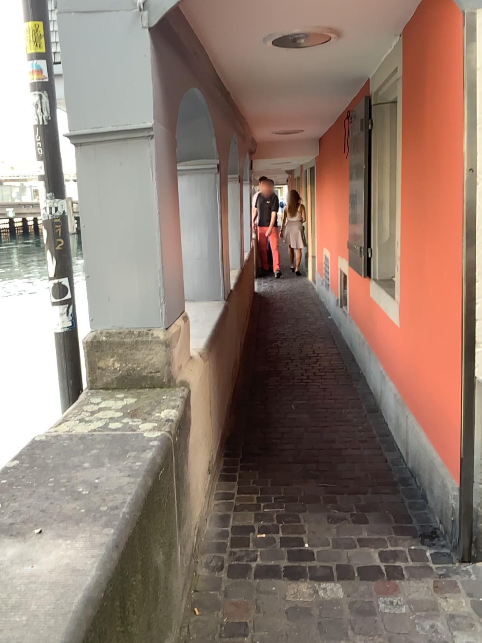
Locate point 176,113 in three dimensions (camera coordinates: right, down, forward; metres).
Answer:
(-0.34, -1.10, 3.31)

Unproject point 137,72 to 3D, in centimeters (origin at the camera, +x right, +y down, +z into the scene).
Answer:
(-37, -89, 224)

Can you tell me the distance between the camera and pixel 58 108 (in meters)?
2.38

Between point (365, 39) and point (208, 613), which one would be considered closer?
point (208, 613)

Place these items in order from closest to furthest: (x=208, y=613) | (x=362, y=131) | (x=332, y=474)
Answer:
1. (x=208, y=613)
2. (x=332, y=474)
3. (x=362, y=131)

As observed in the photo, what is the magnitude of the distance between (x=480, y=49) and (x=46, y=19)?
1562 mm

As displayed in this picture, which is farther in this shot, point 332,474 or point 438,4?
point 332,474

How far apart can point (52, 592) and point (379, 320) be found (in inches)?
132

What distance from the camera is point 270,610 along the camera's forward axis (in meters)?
2.16

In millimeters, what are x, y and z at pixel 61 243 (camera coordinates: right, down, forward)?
(-708, -305, 2472)

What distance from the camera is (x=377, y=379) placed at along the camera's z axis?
4326 millimetres

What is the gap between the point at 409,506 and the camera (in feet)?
9.27

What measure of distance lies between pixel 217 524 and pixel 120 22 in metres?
2.01

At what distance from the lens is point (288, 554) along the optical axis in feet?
8.14

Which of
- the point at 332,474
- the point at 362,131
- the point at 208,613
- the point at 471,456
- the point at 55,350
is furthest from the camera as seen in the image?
the point at 362,131

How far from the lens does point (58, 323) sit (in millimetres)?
2549

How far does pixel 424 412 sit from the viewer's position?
115 inches

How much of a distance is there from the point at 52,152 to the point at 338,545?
6.25 feet

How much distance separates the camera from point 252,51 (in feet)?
11.2

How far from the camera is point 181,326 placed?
270 centimetres

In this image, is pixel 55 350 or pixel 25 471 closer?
pixel 25 471

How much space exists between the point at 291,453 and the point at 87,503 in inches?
82.1

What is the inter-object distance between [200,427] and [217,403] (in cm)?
117
